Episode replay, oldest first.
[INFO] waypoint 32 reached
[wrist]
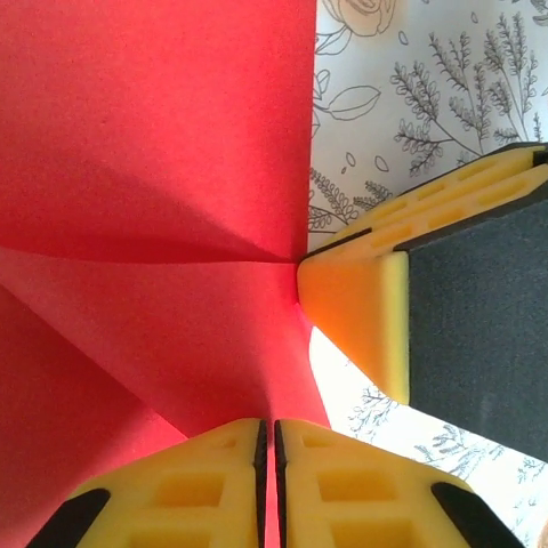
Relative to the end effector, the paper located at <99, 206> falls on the left.
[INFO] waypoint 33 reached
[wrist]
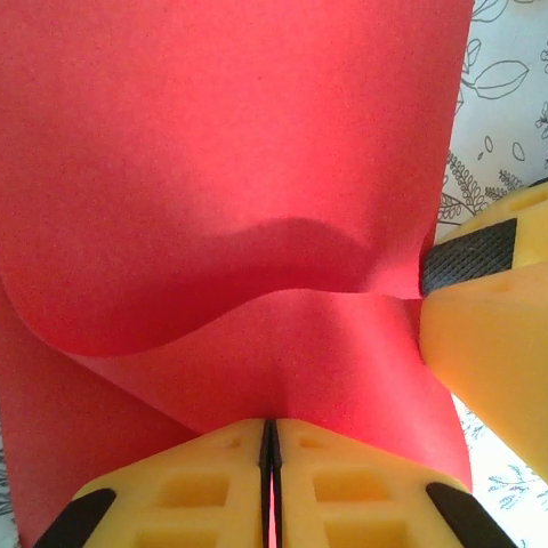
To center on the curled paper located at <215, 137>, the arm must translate left.
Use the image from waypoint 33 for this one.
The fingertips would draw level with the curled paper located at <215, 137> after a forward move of 0.010 m.
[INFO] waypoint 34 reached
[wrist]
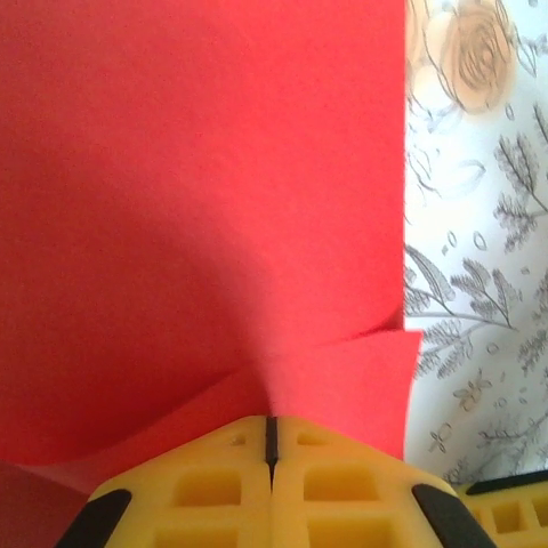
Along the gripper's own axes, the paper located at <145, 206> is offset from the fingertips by 0.021 m to the left, 0.050 m up and 0.001 m forward.
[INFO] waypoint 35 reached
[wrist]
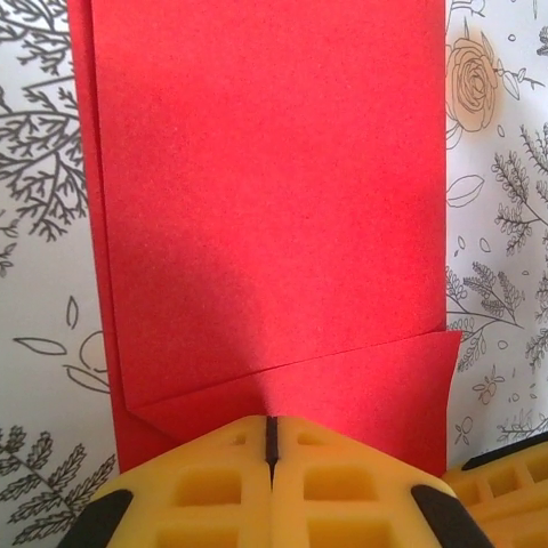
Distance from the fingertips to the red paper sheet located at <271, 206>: 0.049 m.
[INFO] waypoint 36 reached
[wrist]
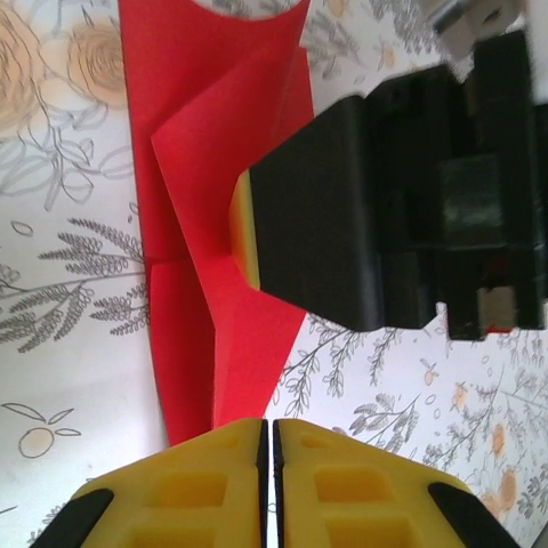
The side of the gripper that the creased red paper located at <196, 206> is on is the left.
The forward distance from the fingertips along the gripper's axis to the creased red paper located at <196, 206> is 0.084 m.
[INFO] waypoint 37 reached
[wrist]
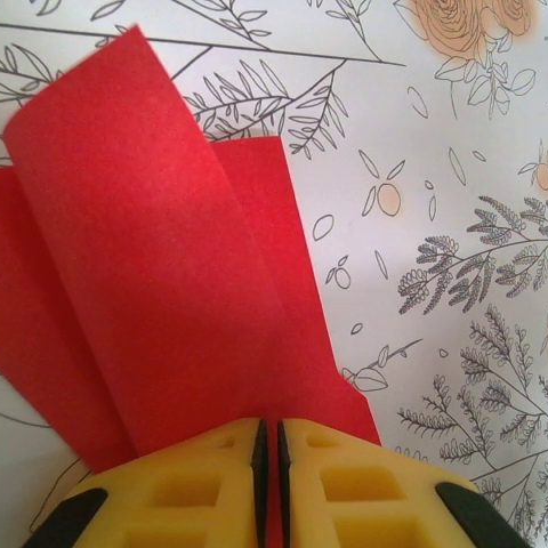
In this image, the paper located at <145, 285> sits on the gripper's left.
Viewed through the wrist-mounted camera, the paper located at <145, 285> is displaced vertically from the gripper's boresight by 0.036 m up.
